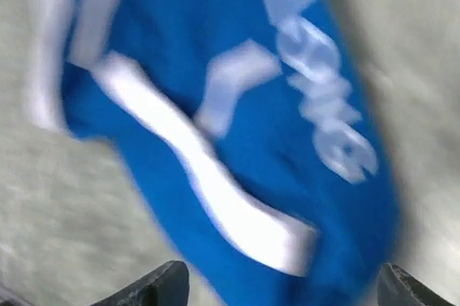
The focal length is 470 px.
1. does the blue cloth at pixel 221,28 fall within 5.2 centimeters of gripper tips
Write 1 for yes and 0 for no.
0
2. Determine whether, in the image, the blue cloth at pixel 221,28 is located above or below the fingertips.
above
